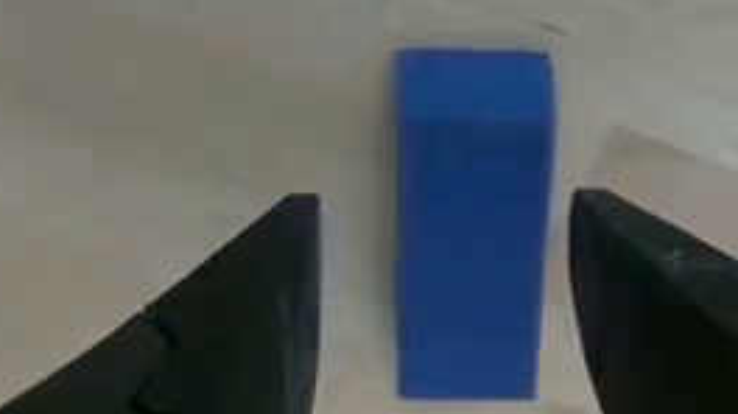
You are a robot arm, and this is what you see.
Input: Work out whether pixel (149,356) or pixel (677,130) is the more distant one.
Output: Pixel (677,130)
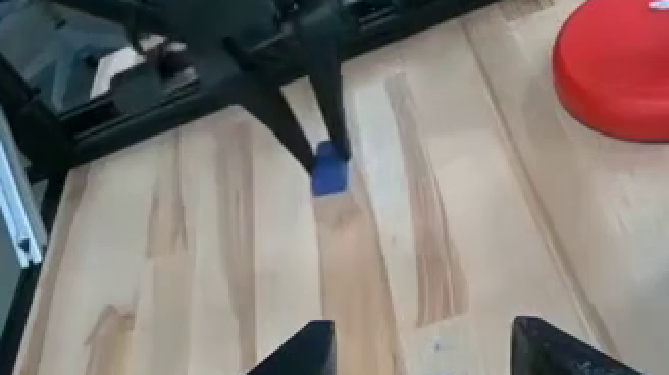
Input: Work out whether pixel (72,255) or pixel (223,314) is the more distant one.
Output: Pixel (72,255)
